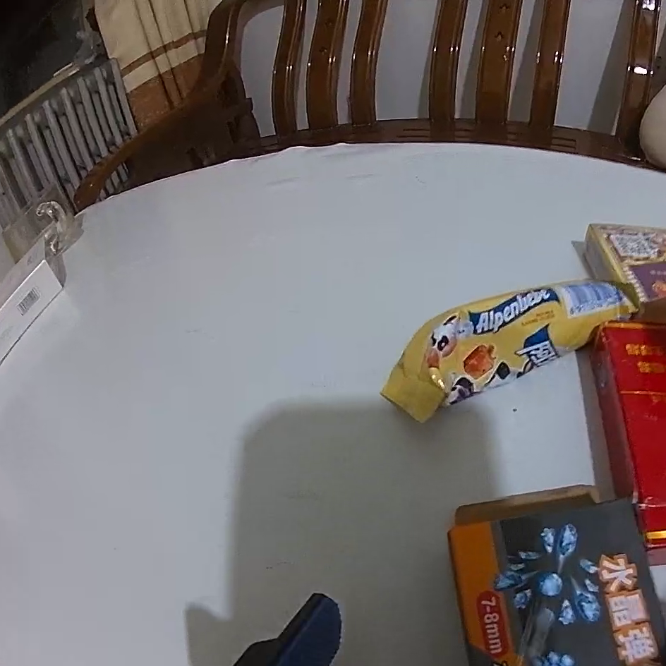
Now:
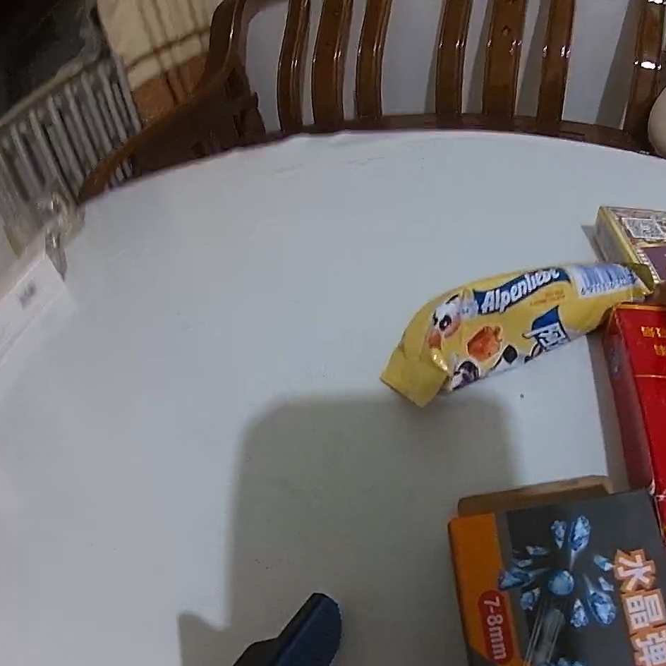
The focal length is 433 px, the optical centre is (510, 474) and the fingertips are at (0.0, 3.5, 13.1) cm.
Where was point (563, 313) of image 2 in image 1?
[553, 332]
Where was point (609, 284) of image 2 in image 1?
[597, 303]
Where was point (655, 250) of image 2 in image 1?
[642, 267]
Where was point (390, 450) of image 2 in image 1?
[391, 461]
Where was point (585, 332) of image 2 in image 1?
[574, 349]
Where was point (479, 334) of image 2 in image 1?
[474, 353]
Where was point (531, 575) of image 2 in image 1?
[524, 577]
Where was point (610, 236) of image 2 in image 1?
[599, 254]
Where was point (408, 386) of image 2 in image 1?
[407, 401]
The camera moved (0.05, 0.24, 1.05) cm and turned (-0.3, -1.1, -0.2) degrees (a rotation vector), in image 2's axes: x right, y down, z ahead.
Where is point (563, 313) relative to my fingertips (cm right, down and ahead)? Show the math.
Same point in image 1: (553, 332)
Lens distortion: too large to triangulate
Depth ≈ 14.3 cm
Right of the camera ≈ 1.8 cm
Down from the camera ≈ -5.6 cm
From the fingertips = (right, down, depth) - fingertips = (1.8, -5.6, 14.3) - (0.0, 3.5, 13.1) = (1.8, -9.1, 1.2) cm
Would closing now pinch that exact spot? no
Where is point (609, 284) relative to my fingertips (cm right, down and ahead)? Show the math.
Same point in image 1: (597, 303)
Lens distortion: too large to triangulate
Depth ≈ 14.4 cm
Right of the camera ≈ 3.6 cm
Down from the camera ≈ -6.9 cm
From the fingertips = (right, down, depth) - fingertips = (3.6, -6.9, 14.4) - (0.0, 3.5, 13.1) = (3.6, -10.4, 1.3) cm
Would closing now pinch that exact spot? no
